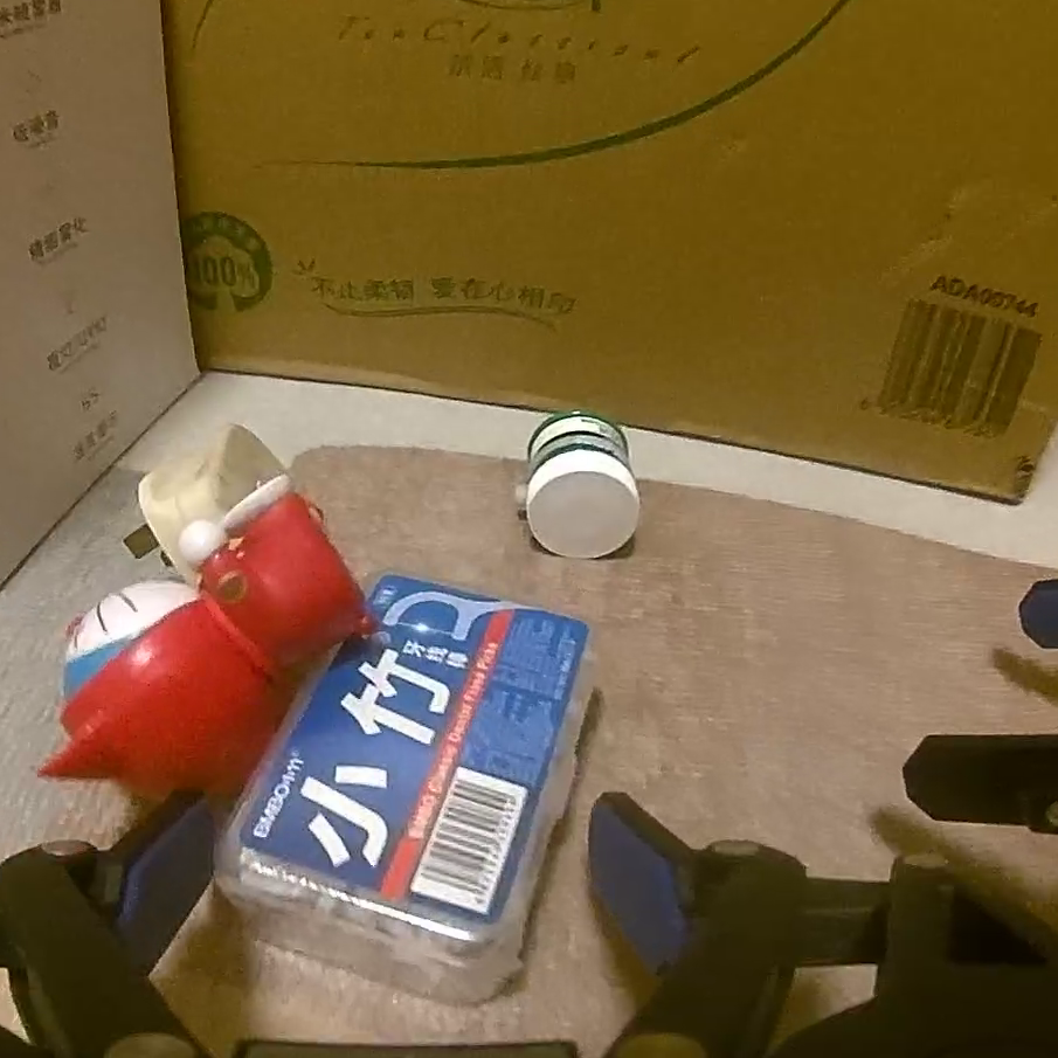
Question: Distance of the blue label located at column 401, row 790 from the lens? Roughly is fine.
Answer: 6in.

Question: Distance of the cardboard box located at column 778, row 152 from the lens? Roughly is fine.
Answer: 8in.

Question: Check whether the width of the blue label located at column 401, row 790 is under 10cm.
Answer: Yes.

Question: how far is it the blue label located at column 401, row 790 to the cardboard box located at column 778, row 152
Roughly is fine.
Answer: 8in.

